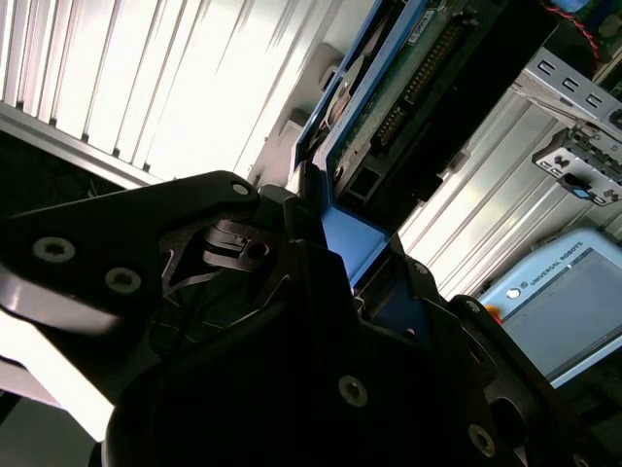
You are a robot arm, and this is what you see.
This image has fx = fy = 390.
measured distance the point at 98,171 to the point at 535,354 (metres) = 0.676
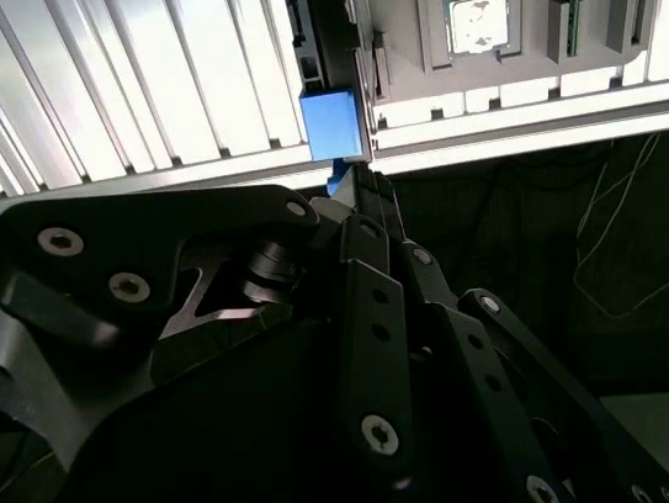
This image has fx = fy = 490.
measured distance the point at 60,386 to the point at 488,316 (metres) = 0.089
